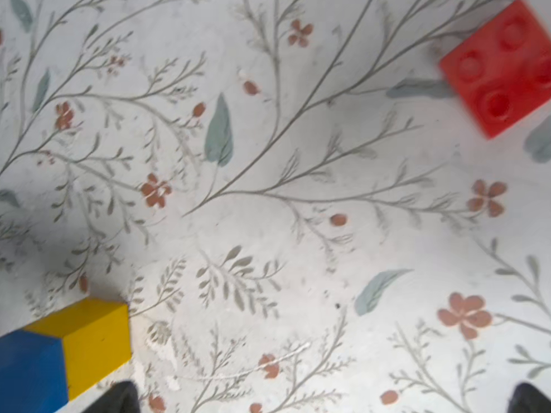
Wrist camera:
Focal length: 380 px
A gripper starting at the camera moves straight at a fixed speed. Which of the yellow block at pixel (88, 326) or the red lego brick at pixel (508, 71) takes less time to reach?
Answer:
The red lego brick.
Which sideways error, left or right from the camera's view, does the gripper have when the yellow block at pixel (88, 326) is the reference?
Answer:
Right.
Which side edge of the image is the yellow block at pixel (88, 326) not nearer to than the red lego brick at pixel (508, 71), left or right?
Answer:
Right.
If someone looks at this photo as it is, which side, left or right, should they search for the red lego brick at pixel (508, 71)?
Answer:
Right.
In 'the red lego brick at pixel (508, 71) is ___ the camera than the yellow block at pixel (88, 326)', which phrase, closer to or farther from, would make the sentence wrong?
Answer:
Farther from.
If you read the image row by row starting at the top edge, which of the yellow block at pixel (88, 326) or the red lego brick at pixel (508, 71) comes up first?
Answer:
The red lego brick.
